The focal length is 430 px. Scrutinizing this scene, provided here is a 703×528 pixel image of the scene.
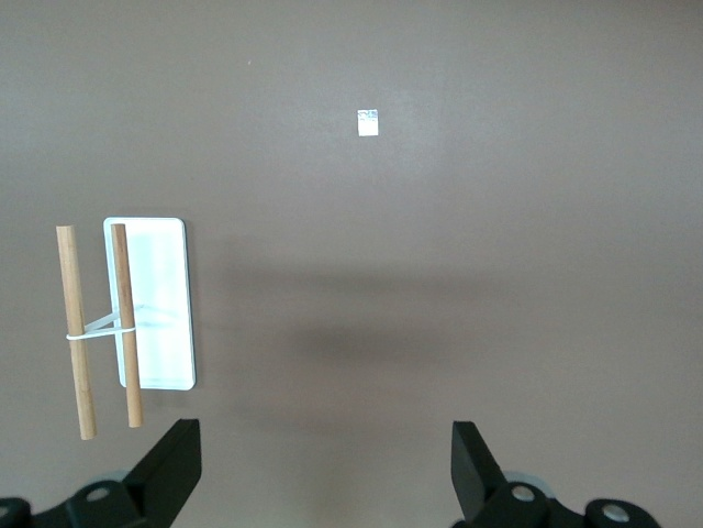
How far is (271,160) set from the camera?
21.40 inches

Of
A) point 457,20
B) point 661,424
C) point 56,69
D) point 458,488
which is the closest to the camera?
point 458,488

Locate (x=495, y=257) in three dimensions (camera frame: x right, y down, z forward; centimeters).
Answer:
(18.3, -1.4, 55.3)

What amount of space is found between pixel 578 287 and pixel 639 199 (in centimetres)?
13.2

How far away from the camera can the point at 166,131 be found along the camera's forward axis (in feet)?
1.782

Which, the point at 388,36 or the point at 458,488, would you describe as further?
the point at 388,36

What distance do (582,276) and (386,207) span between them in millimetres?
272

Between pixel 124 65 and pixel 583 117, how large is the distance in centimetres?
57.4

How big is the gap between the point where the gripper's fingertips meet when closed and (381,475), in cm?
51.8

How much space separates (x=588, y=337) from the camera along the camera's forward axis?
0.567 meters

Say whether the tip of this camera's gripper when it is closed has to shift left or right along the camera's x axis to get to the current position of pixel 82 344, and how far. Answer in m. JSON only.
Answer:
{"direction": "left", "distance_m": 0.284}

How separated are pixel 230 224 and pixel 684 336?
621 mm

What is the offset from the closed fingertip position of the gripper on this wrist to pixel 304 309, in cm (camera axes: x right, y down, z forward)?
(-5.8, -0.7, 41.4)

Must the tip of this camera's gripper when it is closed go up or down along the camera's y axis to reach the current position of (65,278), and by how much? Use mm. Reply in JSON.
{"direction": "up", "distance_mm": 52}

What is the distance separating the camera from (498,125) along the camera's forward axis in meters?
0.523

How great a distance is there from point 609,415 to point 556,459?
0.096m

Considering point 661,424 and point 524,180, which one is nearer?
point 524,180

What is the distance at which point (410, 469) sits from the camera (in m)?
0.617

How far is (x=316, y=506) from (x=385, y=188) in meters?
0.478

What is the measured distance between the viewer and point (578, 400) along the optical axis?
58.5cm

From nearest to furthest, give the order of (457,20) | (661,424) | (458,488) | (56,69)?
(458,488) < (457,20) < (56,69) < (661,424)

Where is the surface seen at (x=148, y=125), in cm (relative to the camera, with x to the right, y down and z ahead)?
(-26.5, -18.3, 54.3)

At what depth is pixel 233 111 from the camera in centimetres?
53.5

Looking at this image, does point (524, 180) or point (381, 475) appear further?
point (381, 475)

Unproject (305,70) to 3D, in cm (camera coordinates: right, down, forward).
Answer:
(-6.0, -24.3, 52.2)

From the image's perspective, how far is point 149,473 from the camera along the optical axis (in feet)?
0.377

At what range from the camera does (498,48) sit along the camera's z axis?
1.661ft
